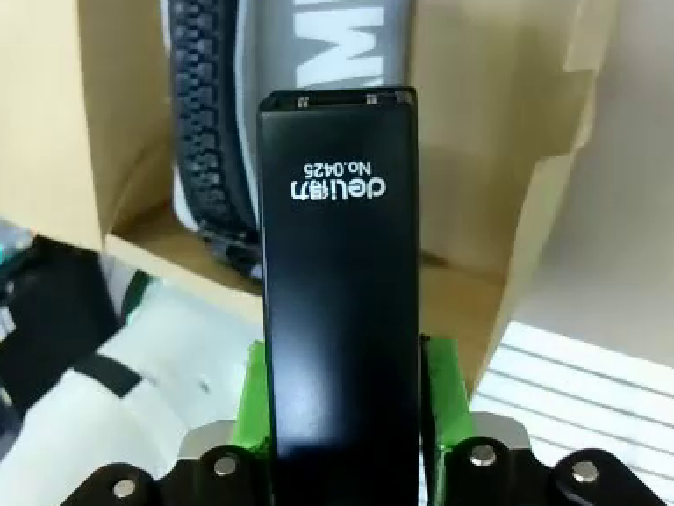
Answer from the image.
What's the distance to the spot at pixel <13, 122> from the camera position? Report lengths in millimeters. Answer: 275
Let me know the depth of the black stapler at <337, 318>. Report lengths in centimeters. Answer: 11.0
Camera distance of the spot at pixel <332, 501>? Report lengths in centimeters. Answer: 11.3
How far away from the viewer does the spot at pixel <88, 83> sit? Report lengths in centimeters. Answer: 24.6
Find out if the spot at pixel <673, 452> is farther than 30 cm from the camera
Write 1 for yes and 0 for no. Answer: 1
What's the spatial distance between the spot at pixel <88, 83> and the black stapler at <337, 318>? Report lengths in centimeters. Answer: 18.9
